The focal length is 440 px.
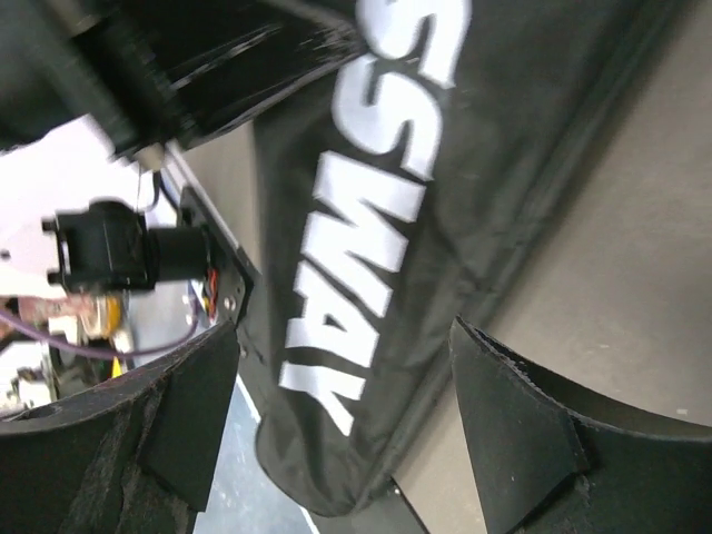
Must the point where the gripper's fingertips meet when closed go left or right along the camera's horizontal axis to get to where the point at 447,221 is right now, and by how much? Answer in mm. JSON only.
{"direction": "right", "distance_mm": 47}

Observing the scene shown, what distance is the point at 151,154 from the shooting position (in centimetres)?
15.7

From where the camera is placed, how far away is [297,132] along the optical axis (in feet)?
0.68

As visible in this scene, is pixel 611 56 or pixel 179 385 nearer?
pixel 179 385

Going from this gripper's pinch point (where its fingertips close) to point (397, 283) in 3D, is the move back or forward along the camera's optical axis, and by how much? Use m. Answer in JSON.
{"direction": "forward", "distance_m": 0.070}

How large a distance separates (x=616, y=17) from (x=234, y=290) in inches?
15.01

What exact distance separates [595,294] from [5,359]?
3.21 meters

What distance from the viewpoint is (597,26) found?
0.499ft

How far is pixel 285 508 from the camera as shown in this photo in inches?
16.20

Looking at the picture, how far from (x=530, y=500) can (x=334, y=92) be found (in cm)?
17.3

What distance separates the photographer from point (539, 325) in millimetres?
203

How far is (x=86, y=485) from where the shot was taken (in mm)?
62

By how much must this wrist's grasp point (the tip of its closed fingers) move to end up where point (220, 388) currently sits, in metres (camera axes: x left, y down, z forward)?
(0.036, 0.014, -0.023)

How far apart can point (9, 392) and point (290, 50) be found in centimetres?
320.3

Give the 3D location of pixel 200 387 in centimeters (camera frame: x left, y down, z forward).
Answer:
(3.9, 2.9, 10.9)

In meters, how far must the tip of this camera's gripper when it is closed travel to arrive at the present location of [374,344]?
0.09

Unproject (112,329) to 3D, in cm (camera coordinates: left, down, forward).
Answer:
(47.6, 11.6, 84.7)

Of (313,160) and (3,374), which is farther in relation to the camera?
(3,374)

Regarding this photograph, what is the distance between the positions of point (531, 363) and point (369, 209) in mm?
122

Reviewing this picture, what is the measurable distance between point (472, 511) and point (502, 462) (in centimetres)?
17.2

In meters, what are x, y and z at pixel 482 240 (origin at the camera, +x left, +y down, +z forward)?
(-0.058, -0.014, 0.201)

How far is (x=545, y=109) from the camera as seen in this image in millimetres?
166

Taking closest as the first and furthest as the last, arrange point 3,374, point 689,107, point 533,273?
point 689,107
point 533,273
point 3,374

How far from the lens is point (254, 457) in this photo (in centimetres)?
46.2

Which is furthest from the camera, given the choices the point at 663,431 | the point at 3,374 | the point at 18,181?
the point at 3,374

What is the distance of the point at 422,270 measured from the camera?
0.22 metres
